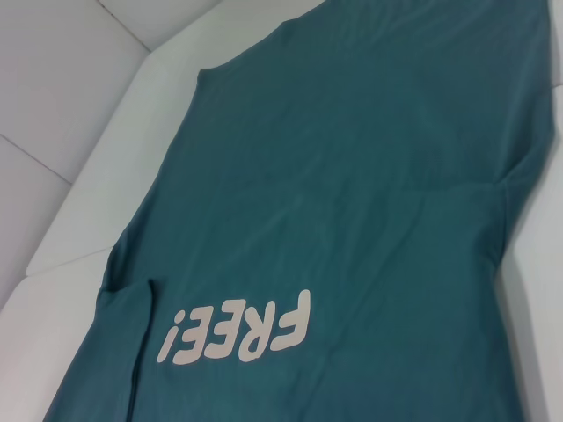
Check whether the distance from the camera to the shirt located at x=352, y=157 exceeds 24 cm. Yes
In terms of distance to the camera, which is greater: the point at x=391, y=368 or the point at x=224, y=331? Of the point at x=391, y=368 and the point at x=224, y=331, the more remote from the camera is the point at x=224, y=331.
What's the z-distance of the point at x=3, y=29 from the camera in cm? From the viewpoint of this photo, the point at x=3, y=29 is 100.9 cm away.
Find the depth of the point at x=431, y=133. (in cm) The depth of the point at x=431, y=133 is 42.5 cm.
I'm wondering how far the shirt located at x=352, y=157 is from the point at x=3, y=29. (in cm) The shirt located at x=352, y=157 lies at a distance from the point at x=3, y=29 of about 85.0 cm.
How far is the point at x=36, y=241 from where the picture was taken in cm? The range from the camera to the point at x=36, y=241 is 96.5 cm.
Which one is deeper in the image, the point at x=222, y=246 or the point at x=103, y=53? As for the point at x=103, y=53 and the point at x=222, y=246, the farther away is the point at x=103, y=53.
